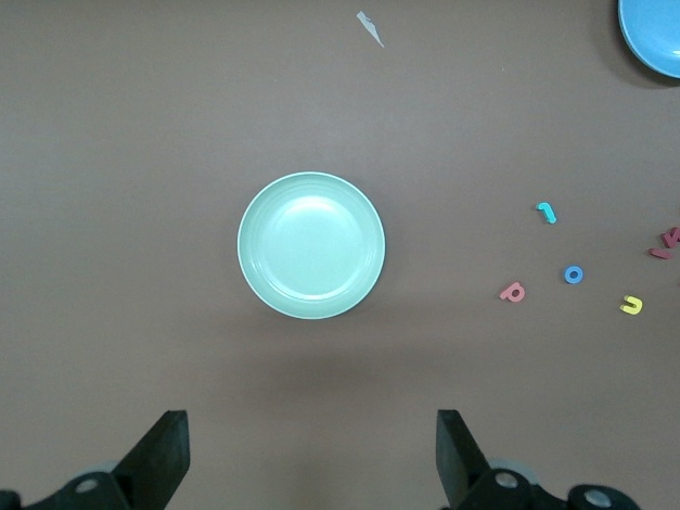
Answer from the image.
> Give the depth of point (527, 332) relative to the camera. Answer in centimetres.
59.6 cm
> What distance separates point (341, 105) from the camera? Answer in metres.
0.567 m
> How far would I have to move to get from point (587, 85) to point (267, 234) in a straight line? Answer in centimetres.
47.6 cm
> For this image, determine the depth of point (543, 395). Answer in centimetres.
60.5 cm
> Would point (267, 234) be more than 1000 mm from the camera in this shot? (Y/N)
N
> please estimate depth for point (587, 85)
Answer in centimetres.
56.0 cm
